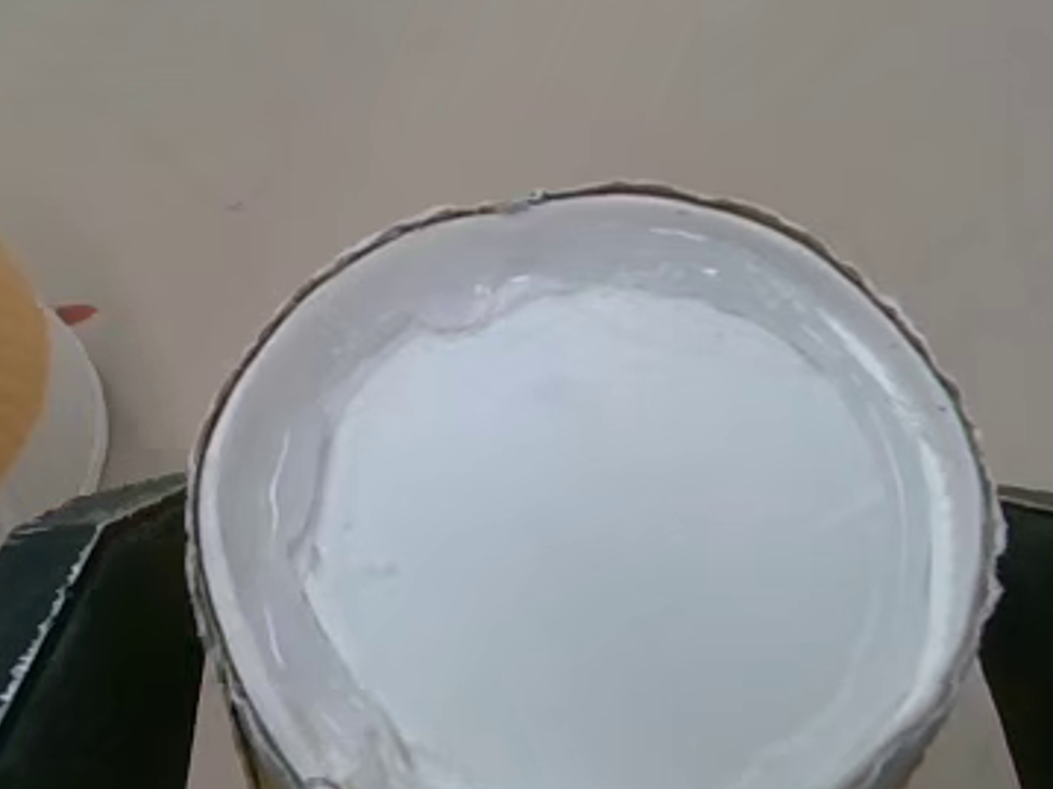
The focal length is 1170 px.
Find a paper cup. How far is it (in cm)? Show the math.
Position in the image: (602, 523)
Endpoints: (200, 438), (942, 716)
Span in the image = √((942 − 200)² + (716 − 438)²) = 792 px
True span ≈ 5.1 cm
Distance from the camera = focal length × true span ÷ span in the image = 1170 × 5.1 ÷ 792 = 7.5 cm
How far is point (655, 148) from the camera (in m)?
0.20
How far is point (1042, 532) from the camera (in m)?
0.09
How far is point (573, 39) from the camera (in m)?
0.22
